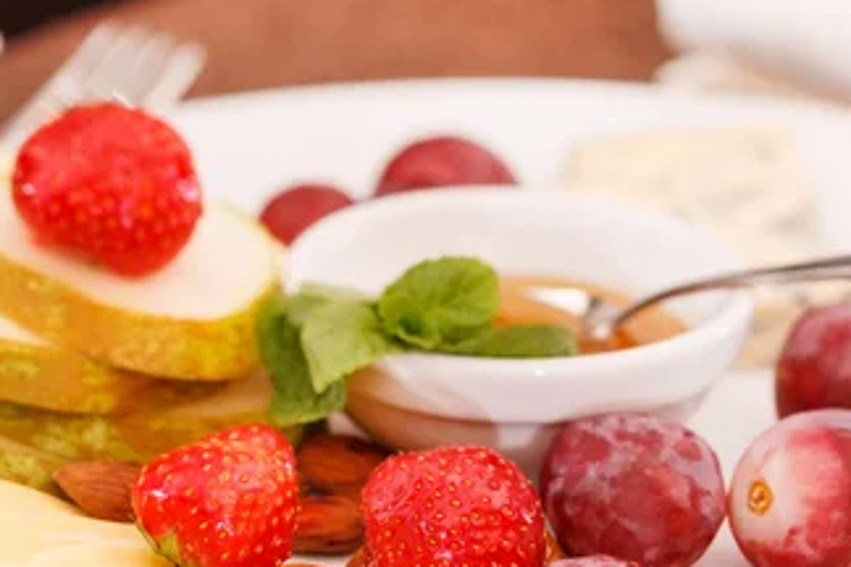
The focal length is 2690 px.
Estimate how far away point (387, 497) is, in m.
0.36
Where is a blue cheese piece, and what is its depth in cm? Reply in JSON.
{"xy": [720, 203], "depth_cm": 48.8}
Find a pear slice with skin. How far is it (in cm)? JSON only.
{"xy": [114, 426], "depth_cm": 39.7}
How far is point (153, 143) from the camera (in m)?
0.40
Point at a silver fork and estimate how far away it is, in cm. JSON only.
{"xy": [111, 77], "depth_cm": 52.5}
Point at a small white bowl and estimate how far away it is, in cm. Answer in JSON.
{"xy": [526, 250], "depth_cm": 45.2}
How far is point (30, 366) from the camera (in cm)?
39.1
